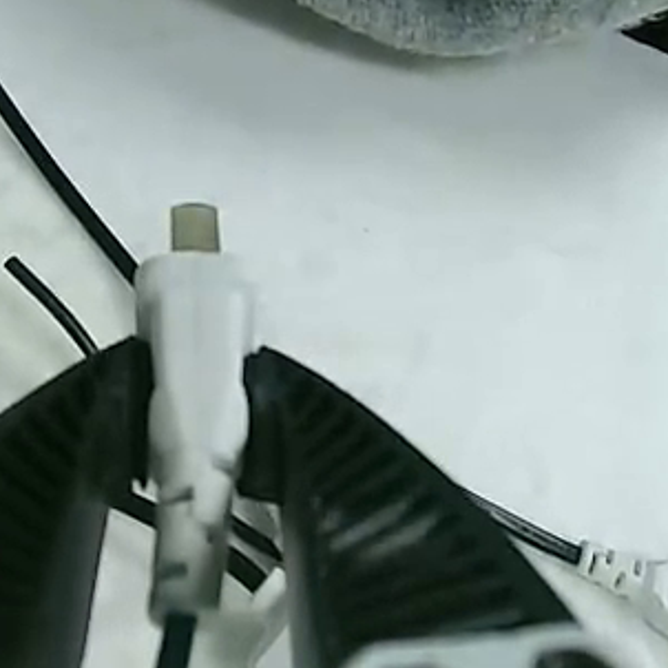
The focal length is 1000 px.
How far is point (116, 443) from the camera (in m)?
0.12
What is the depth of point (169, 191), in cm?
32.1
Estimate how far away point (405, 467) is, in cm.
10.8
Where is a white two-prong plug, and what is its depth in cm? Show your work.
Location: (189, 304)
Edges: (148, 414), (243, 410)
Apparent span = √((243 - 148)² + (414 - 410)²) = 95 px
True span ≈ 1.2 cm
Depth = focal length · true span / apparent span = 1000 · 1.2 / 95 = 12.6 cm
